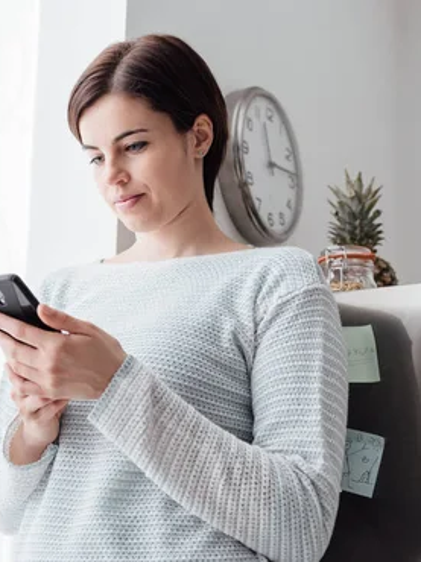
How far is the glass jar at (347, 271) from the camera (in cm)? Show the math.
Edge pixels: (317, 262), (374, 262)
Real size ≈ 9.2 cm
Apparent size = 374 − 317 = 57 px
Focal length ≈ 800 px
Distance from the camera = focal length × real size / apparent size = 800 × 9.2 / 57 = 129.1 cm
